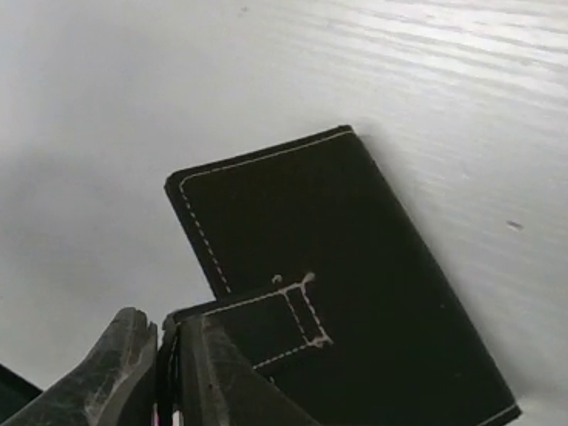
Input: What's the distance to the spot at 240,165 from the camera position, in cm? Use a full sentence.
Output: As far as I can tell, the spot at 240,165 is 21.4 centimetres from the camera.
Input: Along the viewing direction, how far away is the spot at 31,17, in cm? Use a full sentence.
Output: Along the camera's viewing axis, the spot at 31,17 is 30.6 centimetres out.
Input: What's the front-to-back distance from the spot at 253,398 to the spot at 545,204, relative to the camera, in cm? Use a full sentence.
Output: The depth offset of the spot at 545,204 relative to the spot at 253,398 is 12.6 centimetres.
